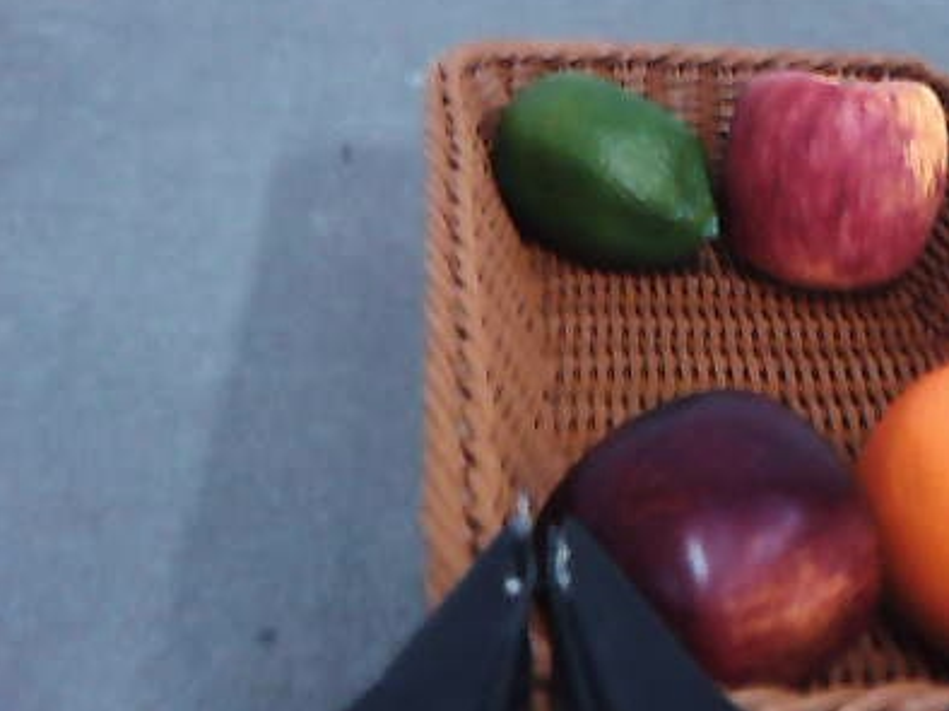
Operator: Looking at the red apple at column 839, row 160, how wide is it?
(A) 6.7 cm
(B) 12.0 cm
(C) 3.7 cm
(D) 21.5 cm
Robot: A
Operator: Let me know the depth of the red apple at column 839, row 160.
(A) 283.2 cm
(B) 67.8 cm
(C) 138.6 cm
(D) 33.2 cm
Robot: D
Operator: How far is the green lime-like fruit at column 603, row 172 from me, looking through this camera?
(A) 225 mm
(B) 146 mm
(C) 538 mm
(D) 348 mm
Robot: D
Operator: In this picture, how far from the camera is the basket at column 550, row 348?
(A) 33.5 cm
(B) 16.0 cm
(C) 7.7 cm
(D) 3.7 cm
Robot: A
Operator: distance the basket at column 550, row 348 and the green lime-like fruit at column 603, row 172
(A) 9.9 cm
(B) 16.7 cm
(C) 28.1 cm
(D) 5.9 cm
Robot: D
